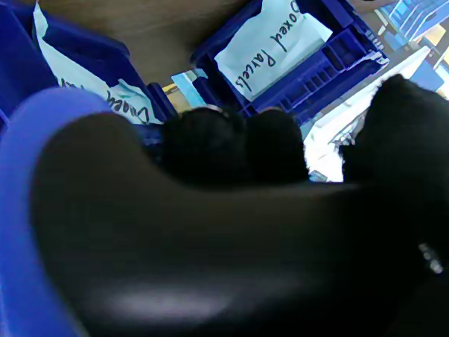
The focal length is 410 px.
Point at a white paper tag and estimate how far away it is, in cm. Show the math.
Pixel: (281, 36)
Edges: (226, 79), (299, 9)
Size in pixels = √((299 − 226)² + (79 − 9)²) = 101 px
Actual size ≈ 12.7 cm
Distance from the camera = focal length × actual size ÷ size in pixels = 410 × 12.7 ÷ 101 = 51.6 cm
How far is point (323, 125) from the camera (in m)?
0.80
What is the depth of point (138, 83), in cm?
36.2
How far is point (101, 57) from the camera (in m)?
0.35
